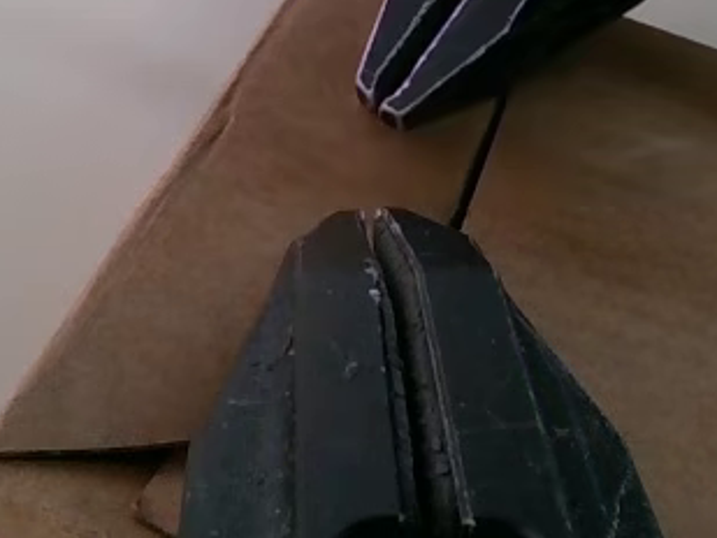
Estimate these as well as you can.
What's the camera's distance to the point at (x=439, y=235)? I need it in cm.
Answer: roughly 8.8 centimetres
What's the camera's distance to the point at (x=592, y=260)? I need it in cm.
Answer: roughly 11.4 centimetres
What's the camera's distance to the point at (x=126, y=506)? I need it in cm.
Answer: roughly 8.7 centimetres
